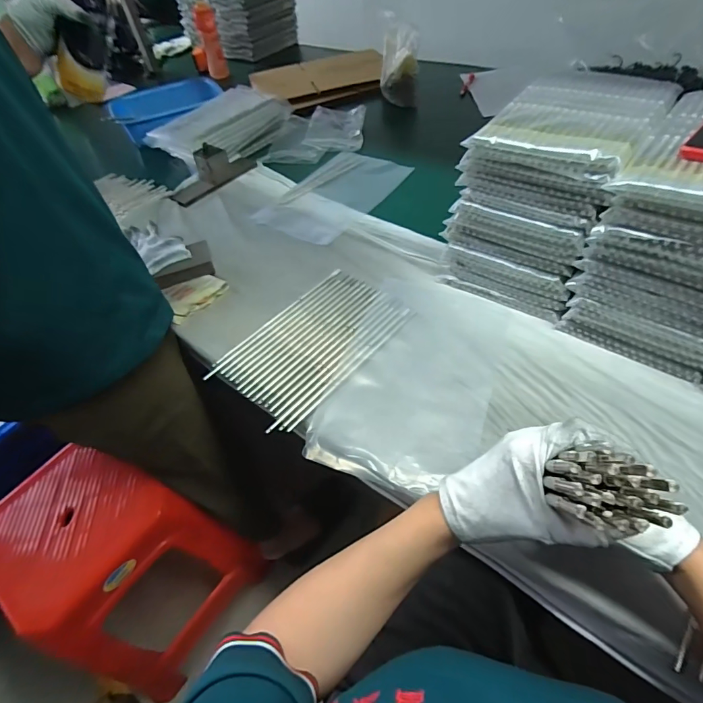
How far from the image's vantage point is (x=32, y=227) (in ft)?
1.476

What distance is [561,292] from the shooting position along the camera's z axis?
563mm

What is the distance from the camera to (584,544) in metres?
0.255

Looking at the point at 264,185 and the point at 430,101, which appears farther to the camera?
the point at 430,101

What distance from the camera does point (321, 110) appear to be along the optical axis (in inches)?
43.10

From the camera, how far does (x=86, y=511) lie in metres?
0.765

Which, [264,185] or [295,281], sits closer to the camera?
[295,281]

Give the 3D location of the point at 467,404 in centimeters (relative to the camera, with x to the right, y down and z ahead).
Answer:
(14.2, 6.5, 50.9)

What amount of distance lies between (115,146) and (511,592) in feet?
5.743

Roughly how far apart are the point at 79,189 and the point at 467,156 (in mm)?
479

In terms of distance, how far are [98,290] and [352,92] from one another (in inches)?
40.91

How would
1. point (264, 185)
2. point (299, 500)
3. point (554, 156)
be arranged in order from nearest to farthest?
point (554, 156), point (264, 185), point (299, 500)

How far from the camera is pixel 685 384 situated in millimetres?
509

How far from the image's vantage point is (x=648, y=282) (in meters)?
0.471

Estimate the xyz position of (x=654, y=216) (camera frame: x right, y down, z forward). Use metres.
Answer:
(0.312, -0.139, 0.428)

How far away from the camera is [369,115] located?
3.989 feet

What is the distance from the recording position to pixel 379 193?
866 millimetres

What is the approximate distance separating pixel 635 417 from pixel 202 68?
1.648m

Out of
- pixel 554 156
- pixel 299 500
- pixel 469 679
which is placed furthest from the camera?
pixel 299 500

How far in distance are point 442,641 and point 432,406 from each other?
247 mm

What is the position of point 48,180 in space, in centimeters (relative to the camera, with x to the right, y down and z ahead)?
(-33.3, -18.8, 45.5)

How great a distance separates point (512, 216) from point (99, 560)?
0.842 metres

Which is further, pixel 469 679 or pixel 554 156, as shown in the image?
pixel 554 156
